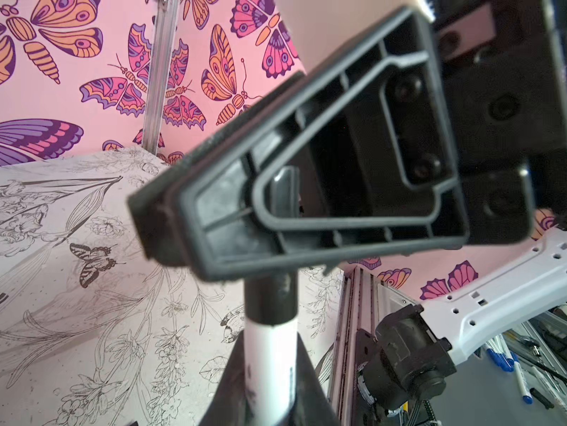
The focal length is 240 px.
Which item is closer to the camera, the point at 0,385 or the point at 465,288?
the point at 0,385

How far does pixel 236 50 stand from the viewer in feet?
1.91

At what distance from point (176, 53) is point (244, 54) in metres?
0.21

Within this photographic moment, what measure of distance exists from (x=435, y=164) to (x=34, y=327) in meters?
0.42

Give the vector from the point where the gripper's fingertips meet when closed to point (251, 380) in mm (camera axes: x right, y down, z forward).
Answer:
(-1, -11, -36)

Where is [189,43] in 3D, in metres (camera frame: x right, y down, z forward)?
(-0.252, -0.422, 0.614)

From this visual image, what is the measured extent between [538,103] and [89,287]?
453 millimetres

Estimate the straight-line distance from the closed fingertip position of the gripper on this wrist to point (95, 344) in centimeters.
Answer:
31.0

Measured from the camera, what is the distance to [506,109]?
6.7 centimetres

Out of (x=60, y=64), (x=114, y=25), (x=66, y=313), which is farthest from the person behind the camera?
(x=114, y=25)

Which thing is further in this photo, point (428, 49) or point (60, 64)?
point (60, 64)

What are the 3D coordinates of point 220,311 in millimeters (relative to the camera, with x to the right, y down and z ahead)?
(-105, 152, 392)

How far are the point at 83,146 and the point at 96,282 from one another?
40.6 cm

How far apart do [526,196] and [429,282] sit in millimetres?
669

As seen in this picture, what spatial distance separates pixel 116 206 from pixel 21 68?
0.28 metres

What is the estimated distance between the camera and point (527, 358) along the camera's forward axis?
0.65 metres

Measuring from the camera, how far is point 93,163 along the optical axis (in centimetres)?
55.0

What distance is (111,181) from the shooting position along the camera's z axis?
529 millimetres

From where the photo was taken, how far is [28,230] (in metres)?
0.35

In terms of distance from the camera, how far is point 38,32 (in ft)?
1.32

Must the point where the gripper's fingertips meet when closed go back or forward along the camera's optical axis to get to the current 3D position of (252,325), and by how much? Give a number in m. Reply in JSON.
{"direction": "back", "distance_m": 0.040}

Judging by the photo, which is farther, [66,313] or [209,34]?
[209,34]

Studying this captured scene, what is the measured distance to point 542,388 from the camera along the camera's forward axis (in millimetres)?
580

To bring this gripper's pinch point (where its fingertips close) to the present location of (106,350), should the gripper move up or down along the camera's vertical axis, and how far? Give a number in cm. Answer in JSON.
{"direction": "down", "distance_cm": 10.9}

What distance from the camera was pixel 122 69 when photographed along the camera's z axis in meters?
0.57

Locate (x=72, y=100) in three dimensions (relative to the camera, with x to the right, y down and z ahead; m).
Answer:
(-0.474, -0.234, 0.500)

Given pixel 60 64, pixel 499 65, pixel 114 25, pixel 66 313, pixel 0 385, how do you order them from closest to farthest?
pixel 499 65, pixel 0 385, pixel 66 313, pixel 60 64, pixel 114 25
